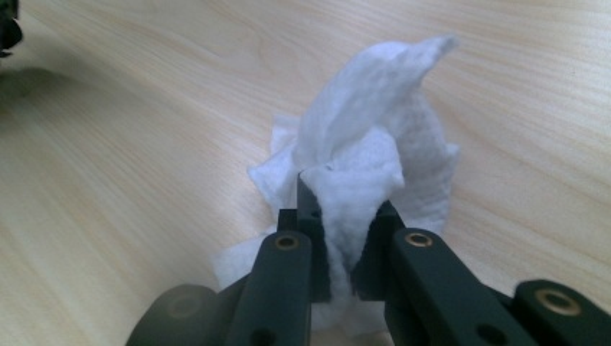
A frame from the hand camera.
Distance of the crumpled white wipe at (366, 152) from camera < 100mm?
yes

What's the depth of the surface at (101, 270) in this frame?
116mm

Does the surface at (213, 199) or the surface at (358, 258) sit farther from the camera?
the surface at (213, 199)

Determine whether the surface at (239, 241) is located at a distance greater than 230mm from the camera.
no

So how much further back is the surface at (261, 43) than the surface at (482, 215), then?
62mm

